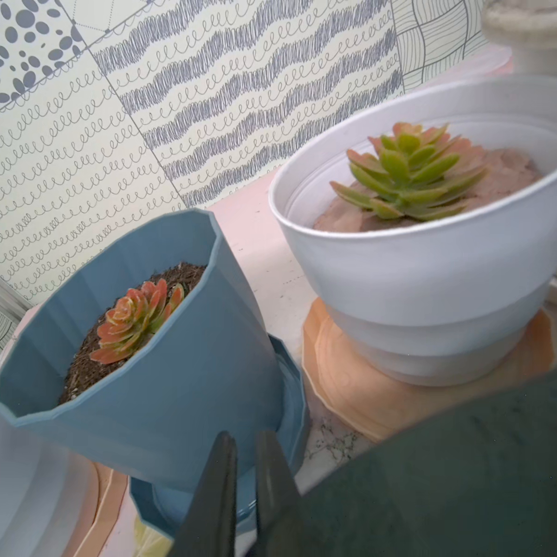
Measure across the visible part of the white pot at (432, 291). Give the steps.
Physical size: about 12.9 cm
Opposite edges: (405, 95), (529, 318)
Apparent size = sqrt((529 - 405)^2 + (318 - 95)^2) = 255 px
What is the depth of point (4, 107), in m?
0.459
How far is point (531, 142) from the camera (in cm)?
13.7
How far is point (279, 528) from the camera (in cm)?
6.1
